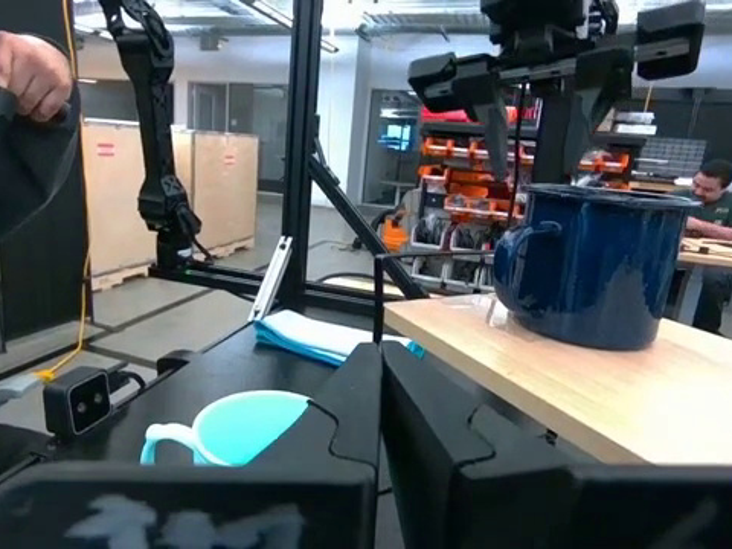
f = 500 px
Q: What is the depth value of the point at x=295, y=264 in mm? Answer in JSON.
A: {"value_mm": 772}
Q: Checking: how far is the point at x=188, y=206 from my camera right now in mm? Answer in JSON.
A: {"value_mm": 830}
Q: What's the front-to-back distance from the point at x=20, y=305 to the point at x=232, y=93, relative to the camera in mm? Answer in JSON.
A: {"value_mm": 2362}
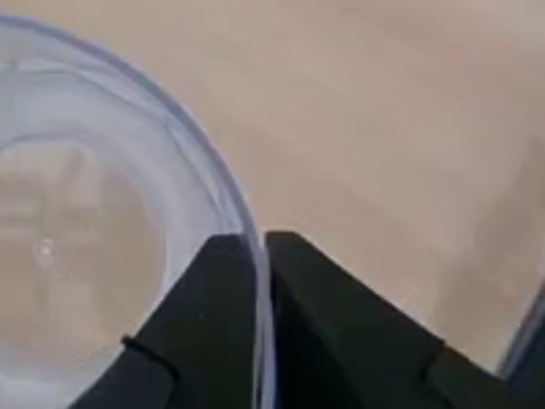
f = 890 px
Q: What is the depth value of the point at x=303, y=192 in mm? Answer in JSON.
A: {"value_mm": 205}
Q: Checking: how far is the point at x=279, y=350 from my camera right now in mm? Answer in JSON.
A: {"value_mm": 92}
